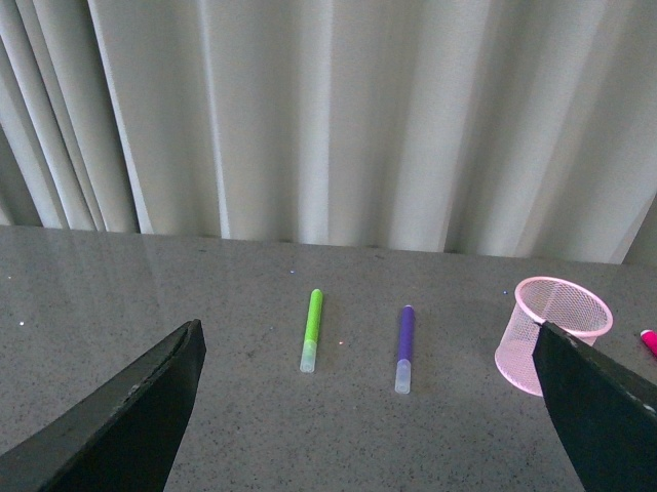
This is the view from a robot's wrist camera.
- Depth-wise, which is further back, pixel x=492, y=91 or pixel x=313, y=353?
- Pixel x=492, y=91
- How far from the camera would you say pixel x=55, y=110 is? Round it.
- 57 centimeters
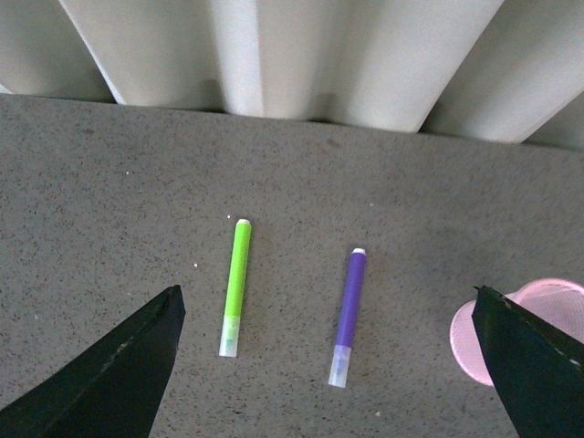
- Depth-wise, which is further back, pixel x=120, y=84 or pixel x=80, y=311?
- Pixel x=120, y=84
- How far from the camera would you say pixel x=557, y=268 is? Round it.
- 37 centimeters
